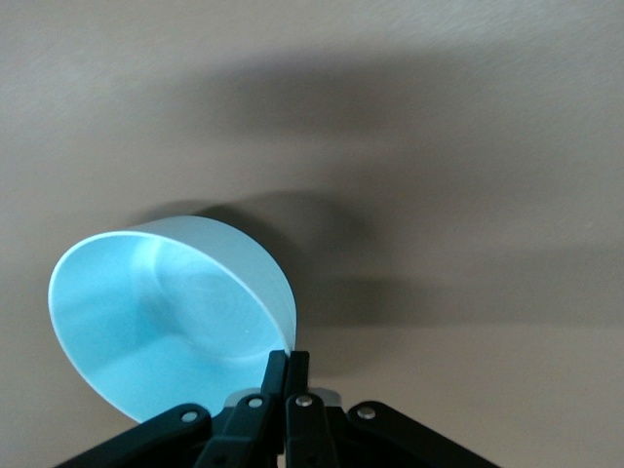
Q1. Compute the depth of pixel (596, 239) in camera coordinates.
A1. 15.7 cm.

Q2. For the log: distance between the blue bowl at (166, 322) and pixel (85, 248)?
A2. 7.0 cm.

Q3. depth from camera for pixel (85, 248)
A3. 15.1 cm.

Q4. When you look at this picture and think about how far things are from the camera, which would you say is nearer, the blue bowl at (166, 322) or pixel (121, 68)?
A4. Pixel (121, 68).

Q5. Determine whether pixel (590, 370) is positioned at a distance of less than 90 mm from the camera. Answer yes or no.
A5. No.

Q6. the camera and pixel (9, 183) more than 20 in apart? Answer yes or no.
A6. No.

